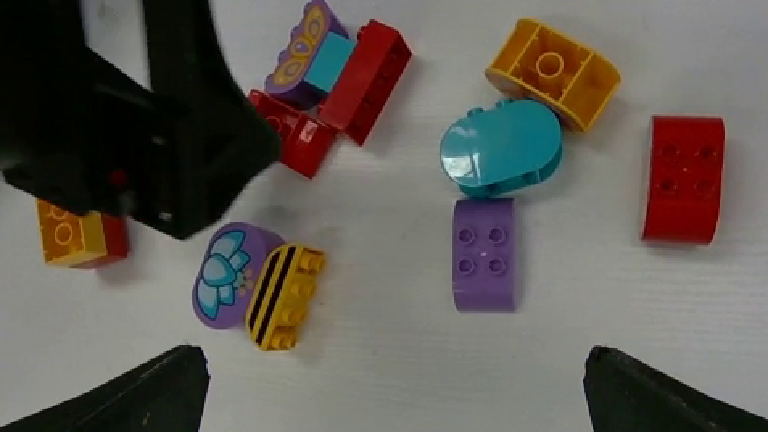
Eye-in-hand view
Q1. Where should a robot be, right or left of the teal rounded brick near <501, 149>, to push it away from the side edge of the picture it's nearest?
A1. Right

Q2. Scanning the photo from top to bottom, do you reach the orange brick near <553, 70> before the red brick near <683, 174>?
A2. Yes

Q3. If you traced a finger across the picture starting from its left side, would it hit the red brick near <683, 174> after the orange brick near <553, 70>?
A3. Yes

Q4. In a left-right flipped copy of this picture, which side would the orange-and-red brick near <78, 234> be on relative to the red brick near <683, 174>, left or right?
A4. Right

Q5. If a zoomed-in crop is centered on the orange-and-red brick near <78, 234> and I want it on the teal rounded brick near <501, 149> instead, which way do I slide the crop, left or right?
A5. Right

Q6. Turn the image a quarter turn anticlockwise: which of the orange-and-red brick near <78, 234> or the orange brick near <553, 70> is then nearer the right-hand edge?
A6. The orange-and-red brick

